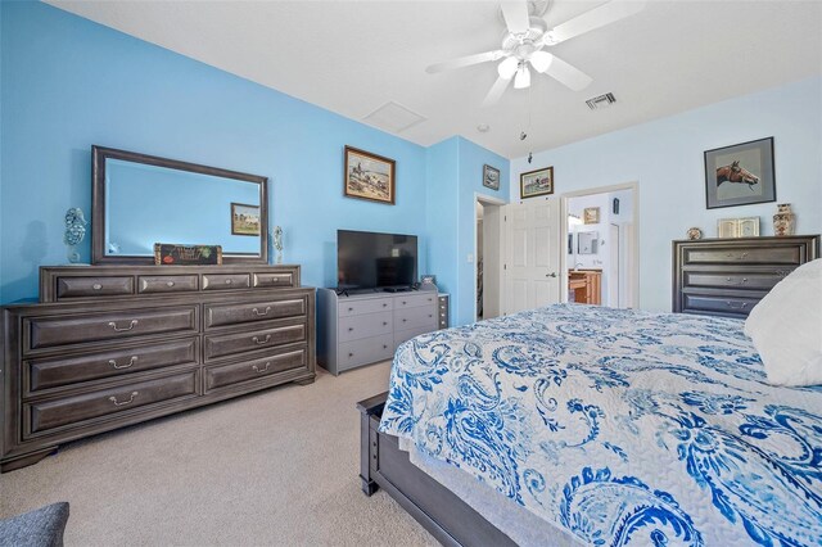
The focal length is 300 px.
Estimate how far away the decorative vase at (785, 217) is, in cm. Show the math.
Edge pixels: (784, 203), (784, 236)
Physical size ≈ 31.6 cm
Size in the image = 236 - 203 = 33 px
Distance from the camera = focal length * physical size / size in the image = 300 * 31.6 / 33 = 287.3 cm
